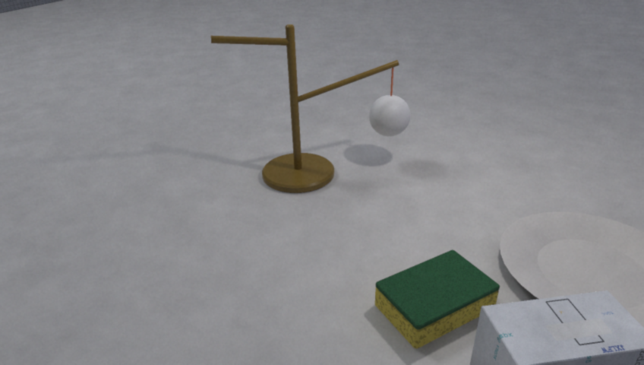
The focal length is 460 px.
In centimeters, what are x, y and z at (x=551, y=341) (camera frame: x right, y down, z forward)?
(18.1, 12.5, 36.2)

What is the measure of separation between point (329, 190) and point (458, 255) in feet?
0.830

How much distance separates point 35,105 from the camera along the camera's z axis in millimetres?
1091

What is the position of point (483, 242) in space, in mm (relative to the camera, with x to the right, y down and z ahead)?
(209, 77, 595)

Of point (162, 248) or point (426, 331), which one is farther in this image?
point (162, 248)

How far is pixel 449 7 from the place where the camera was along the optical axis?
81.19 inches

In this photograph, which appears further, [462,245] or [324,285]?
[462,245]

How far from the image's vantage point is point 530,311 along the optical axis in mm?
390

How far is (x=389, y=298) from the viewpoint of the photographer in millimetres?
467

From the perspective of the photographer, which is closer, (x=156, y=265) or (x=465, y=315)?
(x=465, y=315)

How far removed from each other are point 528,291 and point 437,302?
13.0 centimetres

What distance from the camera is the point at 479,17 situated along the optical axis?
186.6 centimetres

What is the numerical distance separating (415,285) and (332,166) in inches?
12.49

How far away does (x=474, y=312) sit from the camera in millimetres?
474

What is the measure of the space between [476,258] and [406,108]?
0.266 m

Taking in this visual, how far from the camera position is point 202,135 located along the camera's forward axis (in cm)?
91.2

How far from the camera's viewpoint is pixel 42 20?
2046mm

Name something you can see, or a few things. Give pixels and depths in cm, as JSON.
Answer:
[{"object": "ball", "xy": [389, 115], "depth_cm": 71.1}, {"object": "sponge", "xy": [434, 297], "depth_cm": 46.6}]
